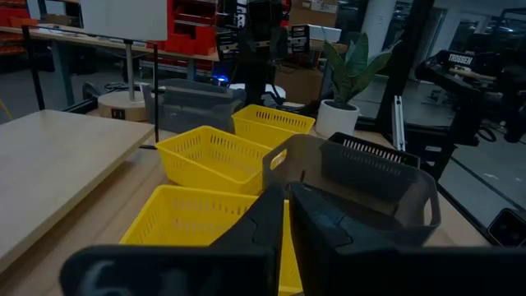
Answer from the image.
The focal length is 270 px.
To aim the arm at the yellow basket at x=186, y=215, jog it 0.097 meters to the left and 0.112 meters down.
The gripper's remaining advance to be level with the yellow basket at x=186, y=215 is 0.155 meters.
